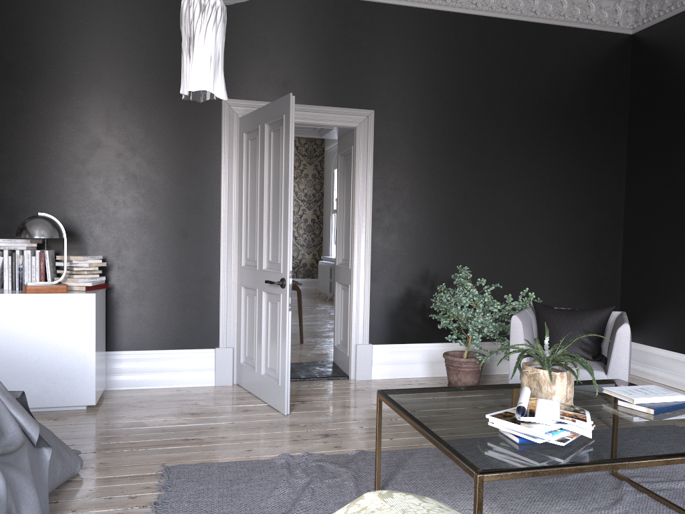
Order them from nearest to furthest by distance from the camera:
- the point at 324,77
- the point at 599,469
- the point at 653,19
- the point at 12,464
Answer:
the point at 599,469 < the point at 12,464 < the point at 324,77 < the point at 653,19

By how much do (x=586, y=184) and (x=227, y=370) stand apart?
160 inches

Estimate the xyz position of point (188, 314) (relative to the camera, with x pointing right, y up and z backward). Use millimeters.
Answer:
(-1356, -405, -5217)

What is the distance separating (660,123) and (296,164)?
9714 millimetres

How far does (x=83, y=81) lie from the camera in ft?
16.1

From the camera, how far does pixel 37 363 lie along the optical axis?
433cm

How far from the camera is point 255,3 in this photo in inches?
205

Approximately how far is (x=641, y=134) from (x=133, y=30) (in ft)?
16.3

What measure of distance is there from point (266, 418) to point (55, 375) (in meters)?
1.59

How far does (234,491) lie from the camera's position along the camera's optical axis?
3.08m

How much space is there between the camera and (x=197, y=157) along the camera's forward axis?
5167mm

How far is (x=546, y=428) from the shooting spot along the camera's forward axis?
219 centimetres

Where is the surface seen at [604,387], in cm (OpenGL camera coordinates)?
(130, -59, -294)

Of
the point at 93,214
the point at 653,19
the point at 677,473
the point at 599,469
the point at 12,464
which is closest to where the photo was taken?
the point at 599,469

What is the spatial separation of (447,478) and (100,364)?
2.89 m

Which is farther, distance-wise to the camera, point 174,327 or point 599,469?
point 174,327

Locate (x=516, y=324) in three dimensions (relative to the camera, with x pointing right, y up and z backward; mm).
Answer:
(1274, -410, -4337)

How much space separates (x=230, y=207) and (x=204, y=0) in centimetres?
313

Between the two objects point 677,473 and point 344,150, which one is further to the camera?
point 344,150

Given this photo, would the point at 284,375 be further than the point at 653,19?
No

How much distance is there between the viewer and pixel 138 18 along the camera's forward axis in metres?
4.99

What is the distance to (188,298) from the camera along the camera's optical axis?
17.1 feet

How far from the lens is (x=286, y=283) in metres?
4.38
